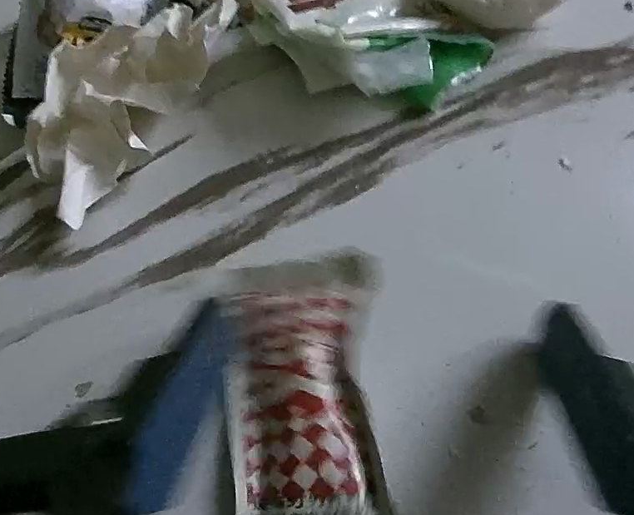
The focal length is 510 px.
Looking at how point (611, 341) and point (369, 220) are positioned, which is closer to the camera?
point (611, 341)

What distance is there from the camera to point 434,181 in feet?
0.49

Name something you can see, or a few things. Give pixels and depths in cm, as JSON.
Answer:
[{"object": "sachet", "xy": [308, 435], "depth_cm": 11.4}]

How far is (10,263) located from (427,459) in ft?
0.46

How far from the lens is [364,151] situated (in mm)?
157

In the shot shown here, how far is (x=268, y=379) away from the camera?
0.400ft

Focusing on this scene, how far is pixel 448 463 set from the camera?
0.11m

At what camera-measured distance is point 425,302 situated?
0.13 meters

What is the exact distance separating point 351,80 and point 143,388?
0.12 metres

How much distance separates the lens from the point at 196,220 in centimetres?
15.1

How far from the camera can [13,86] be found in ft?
0.55

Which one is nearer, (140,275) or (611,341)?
(611,341)

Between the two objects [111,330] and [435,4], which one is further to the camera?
[435,4]

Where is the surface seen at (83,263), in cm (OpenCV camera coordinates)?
(-7.3, 0.4, 14.8)

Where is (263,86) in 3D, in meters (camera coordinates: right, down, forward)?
(-0.020, -0.061, 0.177)

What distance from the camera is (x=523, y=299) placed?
0.13m

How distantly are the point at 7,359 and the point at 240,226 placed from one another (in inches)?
3.33

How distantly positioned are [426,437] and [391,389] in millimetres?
15
